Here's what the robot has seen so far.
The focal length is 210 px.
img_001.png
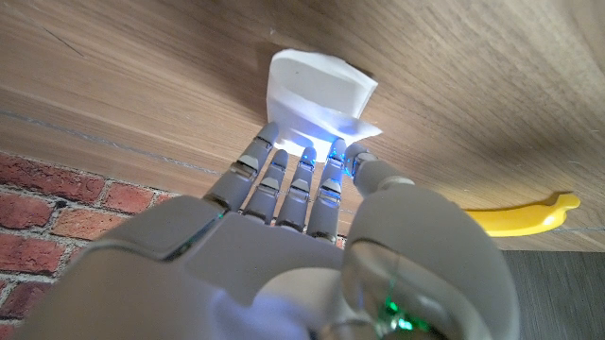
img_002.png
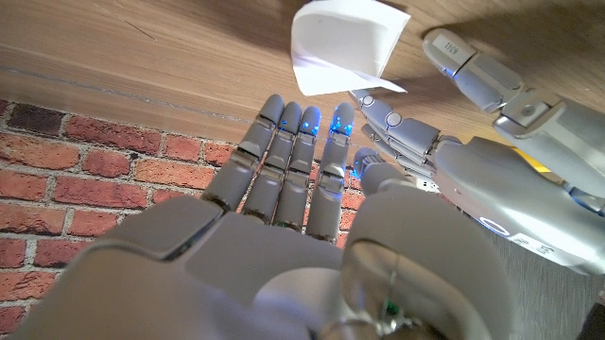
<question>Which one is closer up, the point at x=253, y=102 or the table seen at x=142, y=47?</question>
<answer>The table seen at x=142, y=47.</answer>
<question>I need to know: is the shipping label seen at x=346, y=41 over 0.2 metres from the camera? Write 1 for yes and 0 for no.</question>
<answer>0</answer>
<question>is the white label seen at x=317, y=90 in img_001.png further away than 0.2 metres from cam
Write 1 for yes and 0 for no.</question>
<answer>0</answer>
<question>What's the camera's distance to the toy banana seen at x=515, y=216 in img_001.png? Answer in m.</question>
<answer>Approx. 0.287 metres.</answer>
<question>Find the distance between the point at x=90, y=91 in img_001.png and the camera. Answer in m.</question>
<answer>Approx. 0.195 metres.</answer>
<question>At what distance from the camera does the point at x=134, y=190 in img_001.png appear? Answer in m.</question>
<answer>Approx. 0.510 metres.</answer>
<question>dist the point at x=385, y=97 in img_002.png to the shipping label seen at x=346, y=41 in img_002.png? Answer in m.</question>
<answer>Approx. 0.098 metres.</answer>
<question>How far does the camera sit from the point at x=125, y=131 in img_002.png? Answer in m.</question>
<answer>Approx. 0.534 metres.</answer>
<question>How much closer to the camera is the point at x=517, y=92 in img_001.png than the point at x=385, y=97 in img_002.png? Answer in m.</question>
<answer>0.101 metres.</answer>
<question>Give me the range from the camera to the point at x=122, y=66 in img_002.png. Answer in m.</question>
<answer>Approx. 0.236 metres.</answer>
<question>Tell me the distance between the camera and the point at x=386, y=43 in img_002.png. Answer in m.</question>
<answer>Approx. 0.149 metres.</answer>
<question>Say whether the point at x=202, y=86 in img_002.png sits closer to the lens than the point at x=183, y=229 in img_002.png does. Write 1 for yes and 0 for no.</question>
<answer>0</answer>
